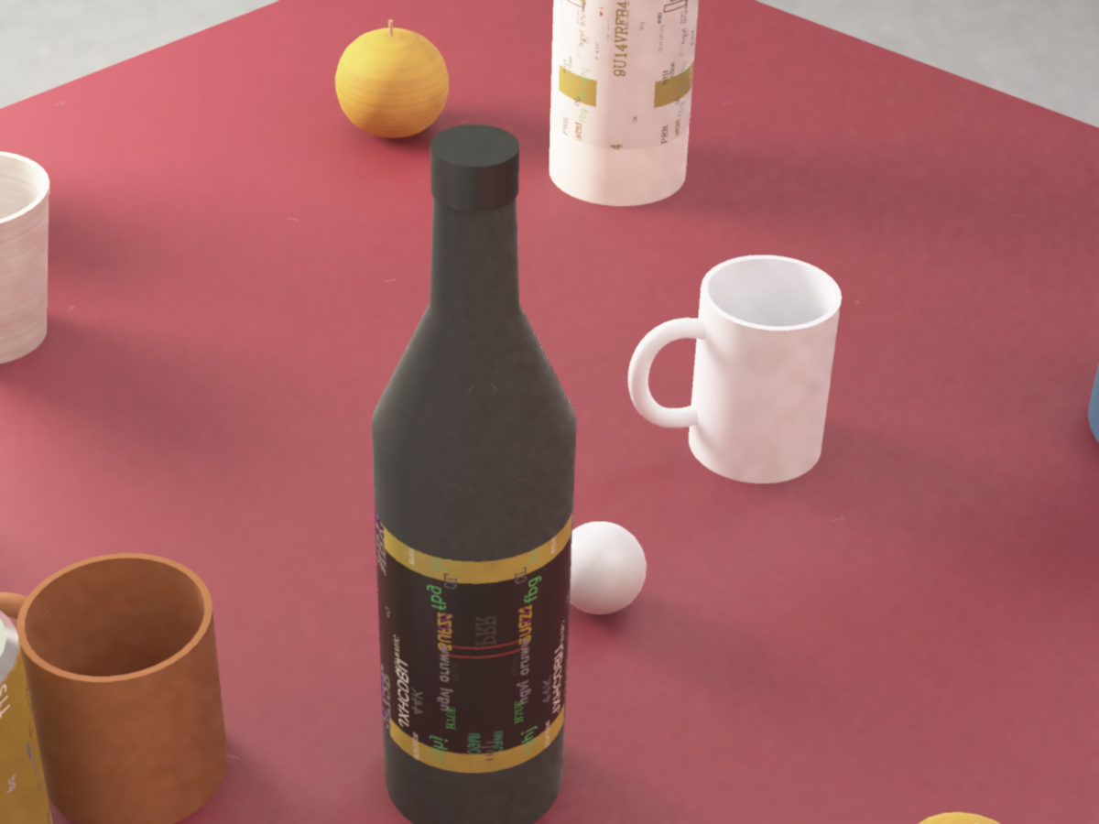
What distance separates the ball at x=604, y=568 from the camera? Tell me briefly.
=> Maybe 88.7cm.
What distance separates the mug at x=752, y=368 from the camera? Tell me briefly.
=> Maybe 95.8cm.
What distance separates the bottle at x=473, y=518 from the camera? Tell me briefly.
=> Maybe 70.0cm.
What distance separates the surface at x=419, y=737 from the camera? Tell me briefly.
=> Maybe 77.4cm.
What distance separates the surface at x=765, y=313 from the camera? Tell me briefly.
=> Maybe 101.7cm.
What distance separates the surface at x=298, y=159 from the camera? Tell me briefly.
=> Maybe 126.4cm.
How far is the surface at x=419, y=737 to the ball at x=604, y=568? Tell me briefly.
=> Roughly 14.9cm in a straight line.
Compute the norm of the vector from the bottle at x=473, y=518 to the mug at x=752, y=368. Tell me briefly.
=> 29.4cm or so.
